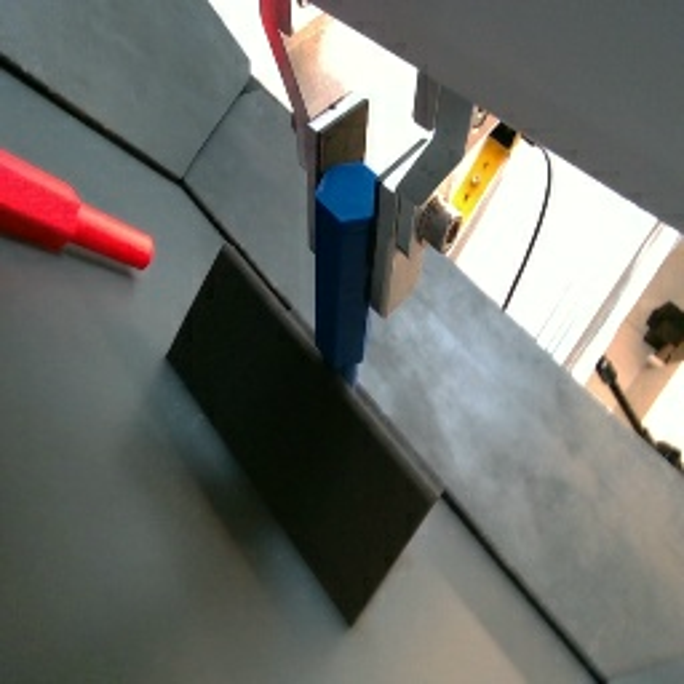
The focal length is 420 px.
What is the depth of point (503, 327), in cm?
46.8
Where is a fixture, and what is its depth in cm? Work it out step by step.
Location: (281, 442)
Edge pixels: (243, 468), (349, 391)
Size in pixels = √((349 − 243)² + (468 − 391)²) = 131 px
Physical size ≈ 5.1 cm
Distance from the camera = focal length × physical size / size in pixels = 420 × 5.1 / 131 = 16.4 cm
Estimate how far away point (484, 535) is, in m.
0.35
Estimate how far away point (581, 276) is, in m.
0.51
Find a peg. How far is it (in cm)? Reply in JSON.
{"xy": [343, 255], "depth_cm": 12.6}
